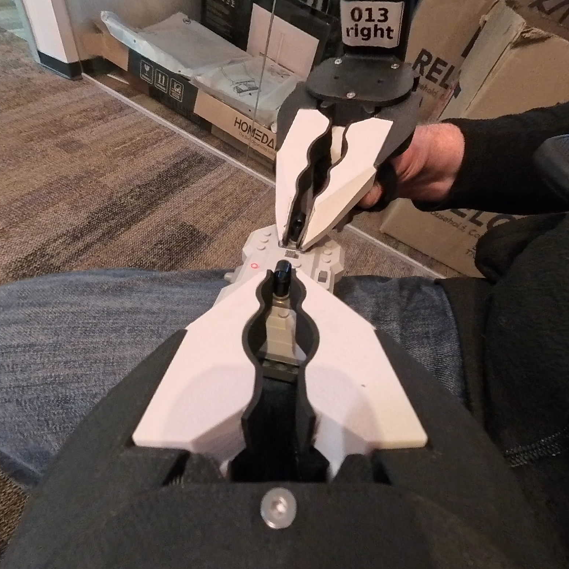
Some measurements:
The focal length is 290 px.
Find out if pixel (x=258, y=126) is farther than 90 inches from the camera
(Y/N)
N
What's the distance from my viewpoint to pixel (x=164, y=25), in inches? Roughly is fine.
Depth: 63 inches.
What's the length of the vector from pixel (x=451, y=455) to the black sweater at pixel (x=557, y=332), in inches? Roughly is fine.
The distance is about 4 inches.
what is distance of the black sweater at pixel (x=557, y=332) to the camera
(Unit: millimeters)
It's roughly 121 millimeters from the lens.
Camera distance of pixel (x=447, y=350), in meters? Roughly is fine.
I'd say 0.17 meters.
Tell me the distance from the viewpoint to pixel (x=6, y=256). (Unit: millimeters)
Close to 855 millimeters.
